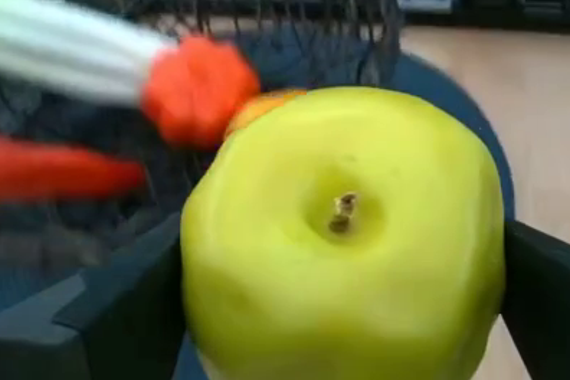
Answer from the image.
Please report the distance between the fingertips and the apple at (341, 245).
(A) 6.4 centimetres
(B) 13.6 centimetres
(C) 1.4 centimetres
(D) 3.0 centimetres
D
